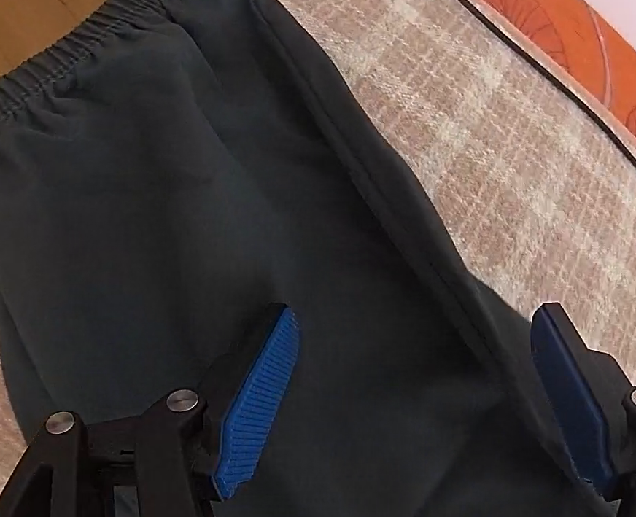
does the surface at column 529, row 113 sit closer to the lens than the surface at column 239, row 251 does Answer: No
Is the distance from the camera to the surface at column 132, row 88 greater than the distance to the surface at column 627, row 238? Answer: No
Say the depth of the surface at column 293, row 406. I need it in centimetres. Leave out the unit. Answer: 10.4
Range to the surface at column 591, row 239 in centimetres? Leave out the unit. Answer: 16.1
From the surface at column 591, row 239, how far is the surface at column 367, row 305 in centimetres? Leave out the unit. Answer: 11.4
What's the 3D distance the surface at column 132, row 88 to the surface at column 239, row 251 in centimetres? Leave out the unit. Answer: 5.3
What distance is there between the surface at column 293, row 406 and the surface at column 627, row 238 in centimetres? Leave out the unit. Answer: 16.3
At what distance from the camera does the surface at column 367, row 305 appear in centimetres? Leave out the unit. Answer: 11.2
